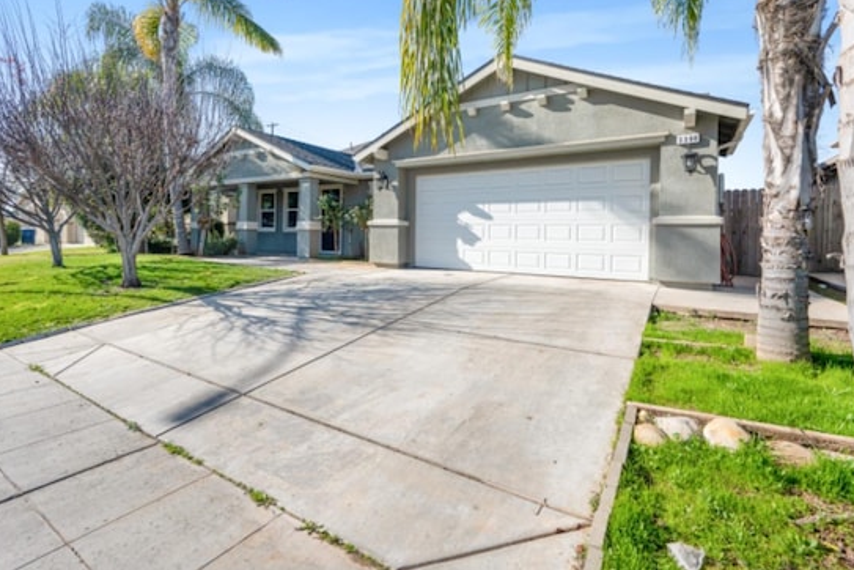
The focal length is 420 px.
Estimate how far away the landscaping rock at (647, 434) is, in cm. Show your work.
Opposite edges: (632, 438), (667, 438)
True span ≈ 23.6 cm
Apparent span = 667 - 632 = 35 px
Distance = focal length · true span / apparent span = 420 · 23.6 / 35 = 283.2 cm
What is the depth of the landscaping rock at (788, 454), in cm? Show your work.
Opposite edges: (769, 447), (815, 458)
True span ≈ 30.8 cm
Apparent span = √((815 - 769)² + (458 - 447)²) = 47 px
Distance = focal length · true span / apparent span = 420 · 30.8 / 47 = 275.2 cm
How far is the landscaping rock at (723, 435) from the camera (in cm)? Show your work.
Opposite edges: (702, 434), (750, 435)
True span ≈ 32.7 cm
Apparent span = √((750 - 702)² + (435 - 434)²) = 48 px
Distance = focal length · true span / apparent span = 420 · 32.7 / 48 = 286.1 cm
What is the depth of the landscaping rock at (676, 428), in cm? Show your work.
Opposite edges: (655, 424), (699, 427)
True span ≈ 30.8 cm
Apparent span = √((699 - 655)² + (427 - 424)²) = 44 px
Distance = focal length · true span / apparent span = 420 · 30.8 / 44 = 294.0 cm
